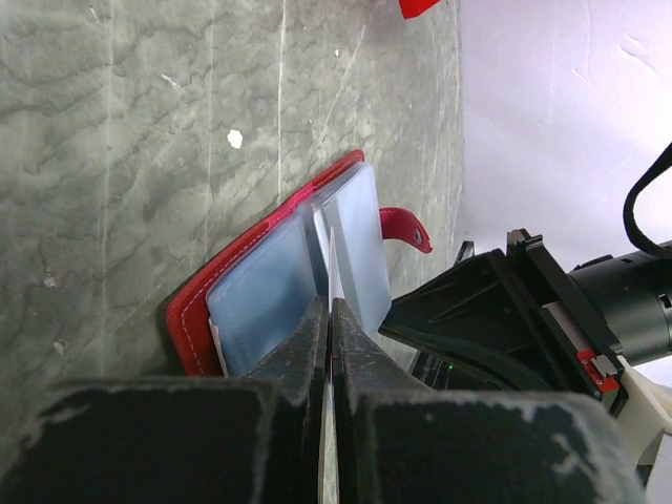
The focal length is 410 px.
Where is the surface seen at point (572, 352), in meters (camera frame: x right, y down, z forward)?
(0.109, 0.045, 0.186)

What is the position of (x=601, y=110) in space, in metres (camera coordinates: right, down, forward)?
(0.339, -0.183, 0.517)

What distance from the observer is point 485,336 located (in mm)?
219

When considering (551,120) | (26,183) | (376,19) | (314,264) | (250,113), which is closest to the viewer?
(26,183)

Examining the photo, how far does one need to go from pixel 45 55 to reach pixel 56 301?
0.054m

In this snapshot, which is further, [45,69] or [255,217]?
[255,217]

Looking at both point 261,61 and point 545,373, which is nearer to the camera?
point 261,61

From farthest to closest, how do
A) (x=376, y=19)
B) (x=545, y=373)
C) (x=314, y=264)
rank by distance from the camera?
(x=376, y=19) > (x=545, y=373) > (x=314, y=264)

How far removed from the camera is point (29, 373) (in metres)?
0.087

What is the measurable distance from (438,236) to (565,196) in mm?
266

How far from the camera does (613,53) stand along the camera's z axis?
0.488 metres

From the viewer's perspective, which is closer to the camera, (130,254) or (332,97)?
(130,254)

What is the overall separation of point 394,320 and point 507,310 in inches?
2.55

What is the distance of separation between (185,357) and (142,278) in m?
0.025

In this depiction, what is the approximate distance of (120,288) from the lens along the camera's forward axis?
10.6 cm

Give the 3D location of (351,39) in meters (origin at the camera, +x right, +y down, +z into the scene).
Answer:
(0.009, -0.118, 0.224)

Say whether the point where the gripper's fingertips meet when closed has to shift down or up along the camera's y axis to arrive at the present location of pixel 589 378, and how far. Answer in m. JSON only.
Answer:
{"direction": "down", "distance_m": 0.035}

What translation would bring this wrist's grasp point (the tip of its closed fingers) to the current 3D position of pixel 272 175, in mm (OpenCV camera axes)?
(-26, -50, 14)

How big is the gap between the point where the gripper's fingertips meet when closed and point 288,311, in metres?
0.021

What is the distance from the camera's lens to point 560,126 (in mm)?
544

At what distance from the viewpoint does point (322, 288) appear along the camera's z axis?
17.9 centimetres

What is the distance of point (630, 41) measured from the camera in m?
0.477

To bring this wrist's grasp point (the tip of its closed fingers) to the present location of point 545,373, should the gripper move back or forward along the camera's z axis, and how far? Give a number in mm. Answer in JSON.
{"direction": "forward", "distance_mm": 48}

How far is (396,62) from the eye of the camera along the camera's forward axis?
293mm

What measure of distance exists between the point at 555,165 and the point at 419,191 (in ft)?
1.035

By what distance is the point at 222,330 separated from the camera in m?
0.123

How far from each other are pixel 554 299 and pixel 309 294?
5.01 inches
